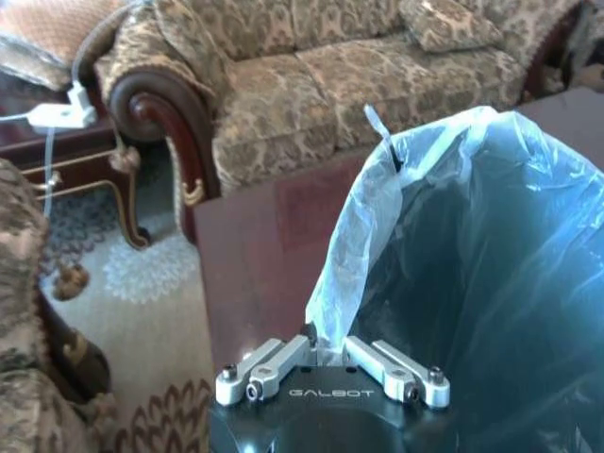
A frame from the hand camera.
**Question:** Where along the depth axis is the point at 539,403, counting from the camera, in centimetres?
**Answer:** Approximately 28.3 cm.

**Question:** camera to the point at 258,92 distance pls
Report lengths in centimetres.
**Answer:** Approximately 136.1 cm.

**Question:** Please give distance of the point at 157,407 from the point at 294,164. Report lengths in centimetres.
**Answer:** Approximately 86.2 cm.

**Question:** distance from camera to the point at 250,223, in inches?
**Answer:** Approximately 32.6 in.

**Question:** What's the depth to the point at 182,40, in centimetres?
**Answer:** Approximately 114.8 cm.

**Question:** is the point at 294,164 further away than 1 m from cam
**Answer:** Yes.

